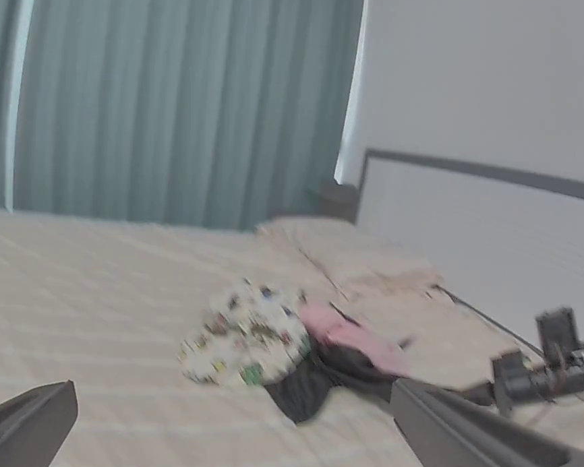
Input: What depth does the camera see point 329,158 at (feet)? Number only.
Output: 6.6
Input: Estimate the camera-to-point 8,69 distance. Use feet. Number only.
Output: 4.1
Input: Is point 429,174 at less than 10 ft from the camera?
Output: Yes
